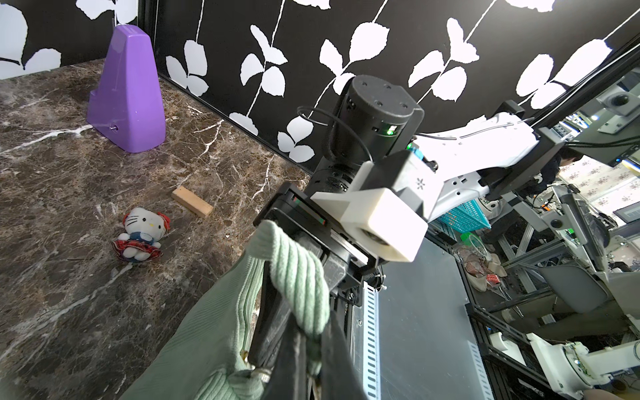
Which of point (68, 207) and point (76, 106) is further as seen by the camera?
point (76, 106)

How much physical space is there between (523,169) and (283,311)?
38.1cm

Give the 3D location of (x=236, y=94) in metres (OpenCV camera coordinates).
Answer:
(-0.246, -0.295, 0.713)

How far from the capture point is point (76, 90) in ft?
1.545

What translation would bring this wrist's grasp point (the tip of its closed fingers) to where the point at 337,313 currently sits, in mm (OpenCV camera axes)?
(49, 189, 386)

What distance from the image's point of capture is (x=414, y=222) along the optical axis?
102 mm

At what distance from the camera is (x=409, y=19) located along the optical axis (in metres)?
0.529

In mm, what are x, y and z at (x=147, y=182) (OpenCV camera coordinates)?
(-322, -21, 432)

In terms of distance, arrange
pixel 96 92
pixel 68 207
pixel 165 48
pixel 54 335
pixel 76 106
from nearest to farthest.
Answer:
1. pixel 54 335
2. pixel 68 207
3. pixel 96 92
4. pixel 76 106
5. pixel 165 48

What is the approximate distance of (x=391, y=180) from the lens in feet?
0.354

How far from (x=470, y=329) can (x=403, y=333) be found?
31.1cm

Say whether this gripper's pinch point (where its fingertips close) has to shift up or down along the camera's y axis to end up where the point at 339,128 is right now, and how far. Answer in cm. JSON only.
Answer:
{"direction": "up", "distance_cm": 9.9}

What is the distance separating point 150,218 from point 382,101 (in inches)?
15.02

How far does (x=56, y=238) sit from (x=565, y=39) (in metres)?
1.011

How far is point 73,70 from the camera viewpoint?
49.4 cm

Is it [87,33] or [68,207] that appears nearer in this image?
[68,207]

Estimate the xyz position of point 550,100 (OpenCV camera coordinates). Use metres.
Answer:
(0.596, -0.219, 0.564)

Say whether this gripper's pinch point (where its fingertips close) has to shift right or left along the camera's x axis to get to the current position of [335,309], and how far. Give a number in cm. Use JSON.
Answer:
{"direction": "right", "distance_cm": 4.6}

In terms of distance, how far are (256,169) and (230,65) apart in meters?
0.315

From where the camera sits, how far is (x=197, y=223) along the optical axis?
437 mm

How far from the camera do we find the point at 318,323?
0.075m

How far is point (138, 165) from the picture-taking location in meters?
0.443

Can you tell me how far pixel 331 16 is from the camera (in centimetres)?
55.4

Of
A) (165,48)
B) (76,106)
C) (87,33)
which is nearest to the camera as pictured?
(76,106)

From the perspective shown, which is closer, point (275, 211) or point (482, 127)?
point (275, 211)

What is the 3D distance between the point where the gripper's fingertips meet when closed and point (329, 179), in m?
0.129

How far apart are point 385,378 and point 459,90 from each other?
666 mm
